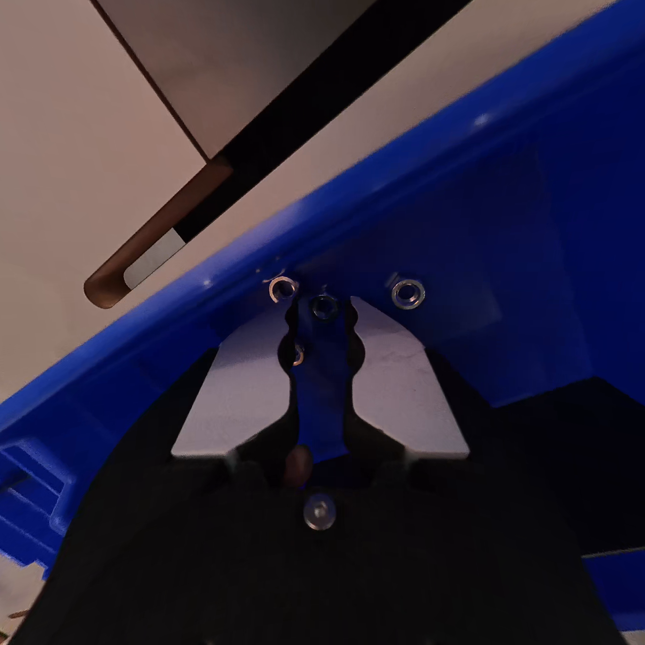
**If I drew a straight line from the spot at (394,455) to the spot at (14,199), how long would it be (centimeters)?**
23.0 cm

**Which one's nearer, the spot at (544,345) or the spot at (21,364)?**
The spot at (544,345)

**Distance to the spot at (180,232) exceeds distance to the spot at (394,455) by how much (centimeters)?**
8.7 cm

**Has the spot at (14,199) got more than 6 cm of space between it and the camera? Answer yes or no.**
Yes

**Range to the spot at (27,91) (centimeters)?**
12.8 cm

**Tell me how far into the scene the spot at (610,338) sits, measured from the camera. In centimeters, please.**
12.4 cm

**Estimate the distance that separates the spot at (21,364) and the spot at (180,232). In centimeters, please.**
17.5 cm

